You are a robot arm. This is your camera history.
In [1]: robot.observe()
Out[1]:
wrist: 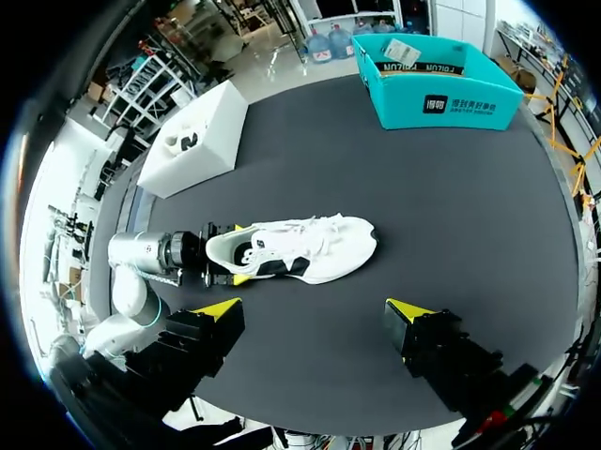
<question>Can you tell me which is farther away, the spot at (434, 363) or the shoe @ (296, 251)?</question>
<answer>the shoe @ (296, 251)</answer>
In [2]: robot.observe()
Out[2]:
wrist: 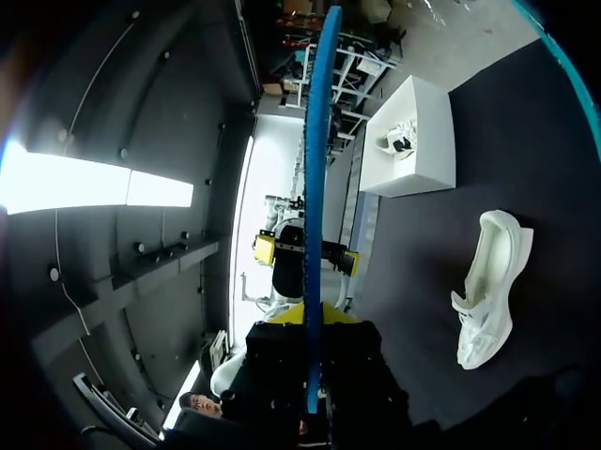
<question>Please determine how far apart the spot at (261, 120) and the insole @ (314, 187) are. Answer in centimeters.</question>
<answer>538.0 centimeters</answer>
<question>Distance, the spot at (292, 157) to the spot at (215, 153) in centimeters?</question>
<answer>195.3 centimeters</answer>
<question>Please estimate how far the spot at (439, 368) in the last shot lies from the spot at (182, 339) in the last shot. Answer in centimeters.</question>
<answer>493.6 centimeters</answer>
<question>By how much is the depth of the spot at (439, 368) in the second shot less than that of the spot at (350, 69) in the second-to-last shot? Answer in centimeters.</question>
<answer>128.3 centimeters</answer>
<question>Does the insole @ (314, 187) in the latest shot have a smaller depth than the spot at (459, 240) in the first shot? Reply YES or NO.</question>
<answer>YES</answer>
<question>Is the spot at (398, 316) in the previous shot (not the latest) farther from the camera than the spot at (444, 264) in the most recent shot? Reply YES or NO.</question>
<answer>NO</answer>
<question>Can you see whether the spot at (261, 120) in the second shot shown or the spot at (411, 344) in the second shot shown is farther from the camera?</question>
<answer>the spot at (261, 120) in the second shot shown</answer>
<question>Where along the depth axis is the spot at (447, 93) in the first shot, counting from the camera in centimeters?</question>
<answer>26.2 centimeters</answer>
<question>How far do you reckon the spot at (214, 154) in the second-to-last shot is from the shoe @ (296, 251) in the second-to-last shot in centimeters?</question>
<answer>34.1 centimeters</answer>
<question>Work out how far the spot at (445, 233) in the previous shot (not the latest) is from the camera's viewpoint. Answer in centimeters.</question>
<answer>31.2 centimeters</answer>
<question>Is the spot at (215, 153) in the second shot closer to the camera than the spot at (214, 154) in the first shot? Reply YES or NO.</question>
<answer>NO</answer>
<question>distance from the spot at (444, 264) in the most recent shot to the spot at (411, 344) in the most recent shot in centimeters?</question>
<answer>25.7 centimeters</answer>
